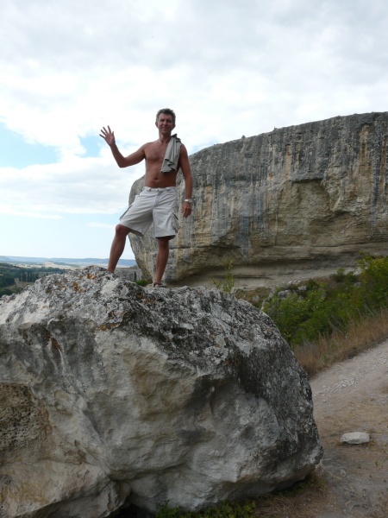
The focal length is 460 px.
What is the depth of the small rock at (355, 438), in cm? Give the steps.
Edge pixels: (340, 439), (370, 437)
Real size: about 29.0 cm
Size in the image = sqrt((370 - 340)^2 + (439 - 437)^2) = 30 px
Distance = focal length * real size / size in the image = 460 * 29.0 / 30 = 444.7 cm
